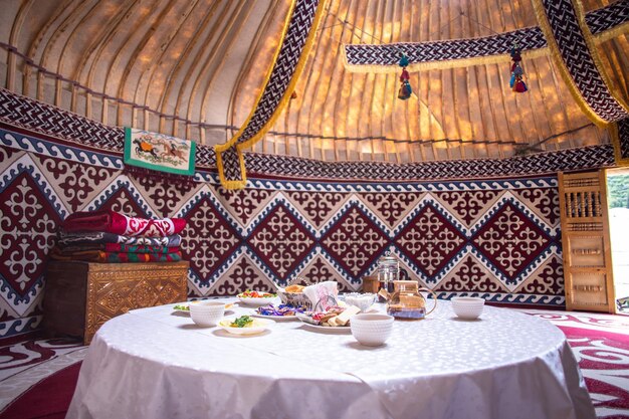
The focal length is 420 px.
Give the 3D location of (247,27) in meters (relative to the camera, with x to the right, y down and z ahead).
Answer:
(-0.73, -2.00, 4.58)

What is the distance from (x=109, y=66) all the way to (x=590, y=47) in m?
4.13

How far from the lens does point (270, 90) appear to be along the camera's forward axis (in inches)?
144

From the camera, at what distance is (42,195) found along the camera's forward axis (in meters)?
3.42

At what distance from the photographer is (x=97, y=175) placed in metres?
3.88

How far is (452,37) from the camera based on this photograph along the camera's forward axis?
557cm

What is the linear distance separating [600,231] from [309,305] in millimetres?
4815

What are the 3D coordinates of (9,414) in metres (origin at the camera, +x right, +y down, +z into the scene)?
(-1.29, 0.87, 1.76)

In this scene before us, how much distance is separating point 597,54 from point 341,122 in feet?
10.7

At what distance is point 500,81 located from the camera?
5.53 meters

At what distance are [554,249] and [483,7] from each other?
10.4 feet

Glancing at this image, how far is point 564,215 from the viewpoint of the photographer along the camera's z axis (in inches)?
202

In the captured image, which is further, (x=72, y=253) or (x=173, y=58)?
(x=173, y=58)

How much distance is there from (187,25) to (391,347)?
4133mm

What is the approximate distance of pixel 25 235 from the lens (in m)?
3.27

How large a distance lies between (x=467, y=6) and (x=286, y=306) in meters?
5.19

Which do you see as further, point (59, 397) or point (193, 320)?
point (59, 397)

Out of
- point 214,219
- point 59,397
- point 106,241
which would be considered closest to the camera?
point 59,397

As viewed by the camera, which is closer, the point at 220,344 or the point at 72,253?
the point at 220,344

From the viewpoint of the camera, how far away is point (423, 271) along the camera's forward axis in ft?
18.4

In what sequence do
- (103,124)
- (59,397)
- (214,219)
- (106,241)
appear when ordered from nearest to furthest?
(59,397) → (106,241) → (103,124) → (214,219)

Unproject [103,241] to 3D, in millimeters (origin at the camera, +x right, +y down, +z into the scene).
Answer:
(-1564, 239, 3100)

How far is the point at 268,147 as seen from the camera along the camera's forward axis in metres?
5.43
